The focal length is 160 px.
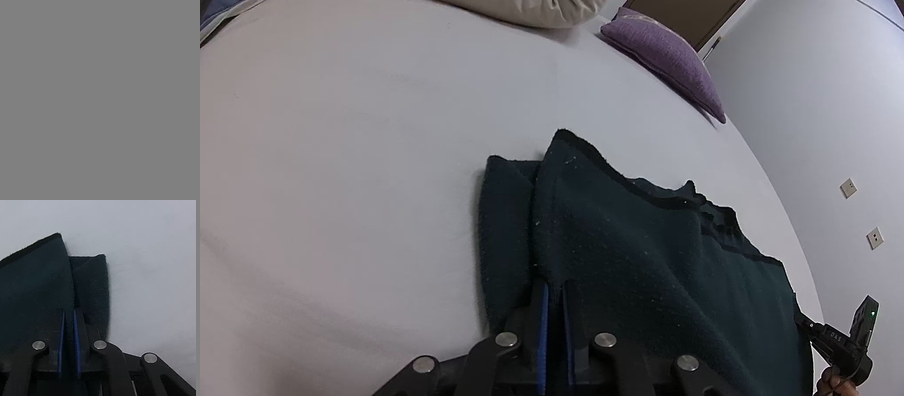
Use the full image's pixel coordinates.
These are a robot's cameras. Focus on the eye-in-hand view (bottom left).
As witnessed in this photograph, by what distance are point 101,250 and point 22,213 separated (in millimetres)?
201

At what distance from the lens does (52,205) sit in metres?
0.237

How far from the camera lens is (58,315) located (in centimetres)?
11.1

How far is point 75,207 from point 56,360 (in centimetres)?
22.4

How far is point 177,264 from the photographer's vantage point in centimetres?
14.3

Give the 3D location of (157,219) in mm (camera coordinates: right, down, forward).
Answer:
(76, -90, 170)

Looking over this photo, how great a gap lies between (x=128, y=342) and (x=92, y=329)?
41 millimetres

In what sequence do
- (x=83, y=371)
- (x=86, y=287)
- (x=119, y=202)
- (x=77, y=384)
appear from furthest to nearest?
(x=119, y=202)
(x=86, y=287)
(x=77, y=384)
(x=83, y=371)

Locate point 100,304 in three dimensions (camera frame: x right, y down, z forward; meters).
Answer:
(0.003, 0.006, 0.142)

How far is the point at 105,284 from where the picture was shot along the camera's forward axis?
149mm

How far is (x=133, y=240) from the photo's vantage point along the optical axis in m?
0.167

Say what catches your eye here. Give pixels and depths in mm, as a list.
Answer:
- wide bed (152, 208): 179 mm

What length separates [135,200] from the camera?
19.2 cm

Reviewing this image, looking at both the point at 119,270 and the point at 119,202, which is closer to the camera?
the point at 119,270

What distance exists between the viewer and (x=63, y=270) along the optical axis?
0.510 feet

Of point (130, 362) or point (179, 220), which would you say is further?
point (179, 220)

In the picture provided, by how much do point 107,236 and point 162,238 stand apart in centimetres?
6.4

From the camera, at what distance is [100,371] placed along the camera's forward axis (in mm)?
70
